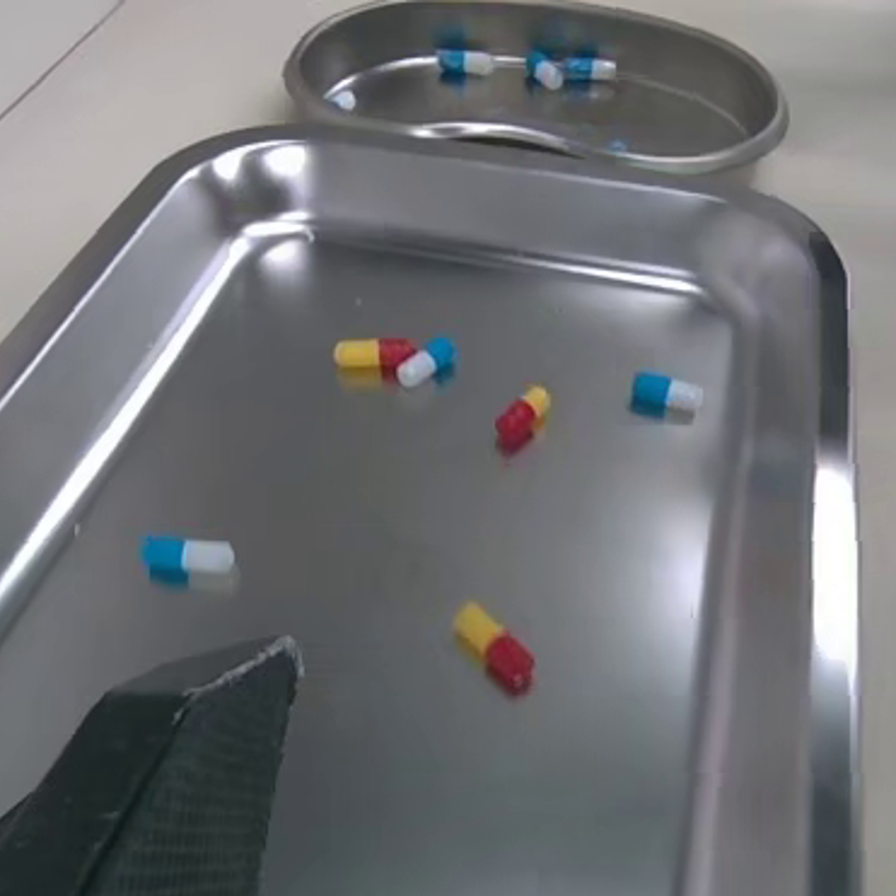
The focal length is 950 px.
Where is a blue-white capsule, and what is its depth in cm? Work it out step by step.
Pixel: (170, 556)
Edge pixels: (143, 559), (235, 559)
Apparent span = 235 - 143 = 92 px
Real span ≈ 2.0 cm
Depth = focal length * real span / apparent span = 950 * 2.0 / 92 = 20.7 cm
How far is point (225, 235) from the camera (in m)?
0.30
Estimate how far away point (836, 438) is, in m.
0.22
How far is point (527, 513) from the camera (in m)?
0.24
